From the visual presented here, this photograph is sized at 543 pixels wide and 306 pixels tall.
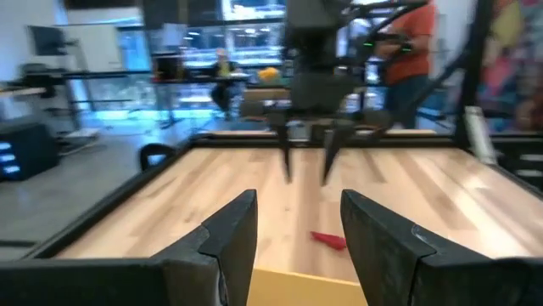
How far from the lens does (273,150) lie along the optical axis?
0.753 m

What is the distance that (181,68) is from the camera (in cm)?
396.3

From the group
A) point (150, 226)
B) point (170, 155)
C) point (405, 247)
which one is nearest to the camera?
point (405, 247)

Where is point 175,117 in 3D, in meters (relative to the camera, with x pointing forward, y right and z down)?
(4.323, -1.560, -0.600)

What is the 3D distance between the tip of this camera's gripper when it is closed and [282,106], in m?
0.241

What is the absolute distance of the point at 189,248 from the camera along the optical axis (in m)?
0.062

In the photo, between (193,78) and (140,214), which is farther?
(193,78)

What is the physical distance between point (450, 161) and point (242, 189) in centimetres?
47.5

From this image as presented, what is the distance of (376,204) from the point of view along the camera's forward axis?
0.090m

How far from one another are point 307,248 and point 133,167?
125.66 inches

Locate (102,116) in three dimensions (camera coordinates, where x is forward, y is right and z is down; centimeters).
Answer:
(435.9, -274.9, -62.2)

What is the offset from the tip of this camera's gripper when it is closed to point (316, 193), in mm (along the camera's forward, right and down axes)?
(405, 68, 51)

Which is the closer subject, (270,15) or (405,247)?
(405,247)

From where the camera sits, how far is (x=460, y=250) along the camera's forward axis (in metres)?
0.061

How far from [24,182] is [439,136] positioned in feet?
12.236

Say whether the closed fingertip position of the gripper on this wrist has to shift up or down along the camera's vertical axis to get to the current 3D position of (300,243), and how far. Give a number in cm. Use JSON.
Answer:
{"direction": "down", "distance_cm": 10.2}

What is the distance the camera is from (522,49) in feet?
7.882

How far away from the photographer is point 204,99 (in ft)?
13.746

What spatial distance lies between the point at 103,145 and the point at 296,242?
4.372 metres

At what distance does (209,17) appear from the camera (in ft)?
12.533

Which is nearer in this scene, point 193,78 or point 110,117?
point 193,78

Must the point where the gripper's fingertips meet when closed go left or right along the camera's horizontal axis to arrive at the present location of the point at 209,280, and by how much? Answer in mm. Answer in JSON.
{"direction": "left", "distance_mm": 23}

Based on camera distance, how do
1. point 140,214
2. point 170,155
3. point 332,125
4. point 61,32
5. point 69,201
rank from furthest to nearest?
point 61,32 → point 69,201 → point 170,155 → point 140,214 → point 332,125

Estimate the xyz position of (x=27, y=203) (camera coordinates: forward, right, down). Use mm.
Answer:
(2412, -2187, 422)

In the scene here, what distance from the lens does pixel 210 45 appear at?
12.795 feet

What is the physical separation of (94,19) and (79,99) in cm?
120.0

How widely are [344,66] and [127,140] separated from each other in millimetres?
4417
